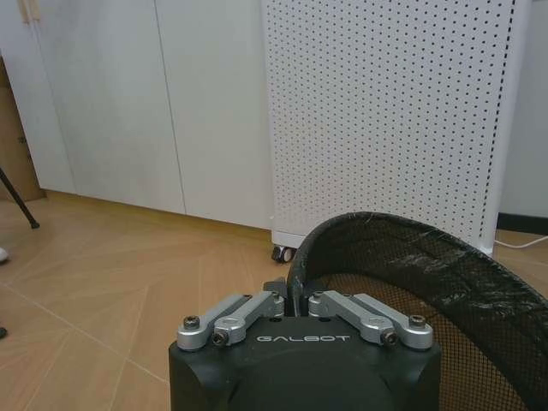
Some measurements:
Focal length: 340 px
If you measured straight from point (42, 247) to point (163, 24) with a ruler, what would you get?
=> Approximately 91.3 centimeters.
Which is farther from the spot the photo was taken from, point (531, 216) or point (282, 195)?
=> Point (531, 216).
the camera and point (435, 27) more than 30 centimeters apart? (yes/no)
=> Yes.
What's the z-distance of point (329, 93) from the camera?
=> Approximately 79.1 centimeters.
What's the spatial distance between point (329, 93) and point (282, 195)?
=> Approximately 29.9 centimeters.
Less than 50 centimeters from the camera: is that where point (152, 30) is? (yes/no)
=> No.
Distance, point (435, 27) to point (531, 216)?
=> Approximately 78.9 centimeters.
